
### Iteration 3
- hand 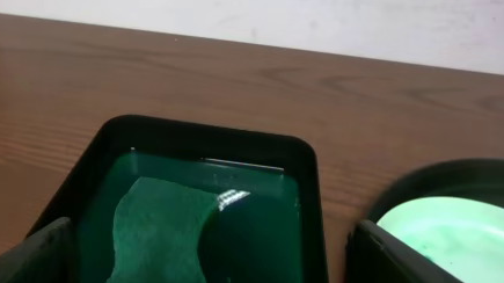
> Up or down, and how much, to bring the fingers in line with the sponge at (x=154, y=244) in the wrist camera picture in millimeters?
down by 120 mm

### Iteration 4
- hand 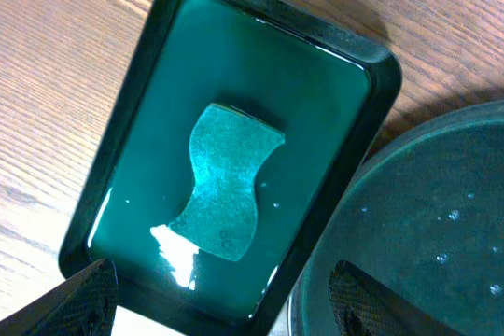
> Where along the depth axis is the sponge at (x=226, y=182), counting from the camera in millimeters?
about 247 mm
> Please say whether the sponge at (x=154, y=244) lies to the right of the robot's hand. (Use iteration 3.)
no
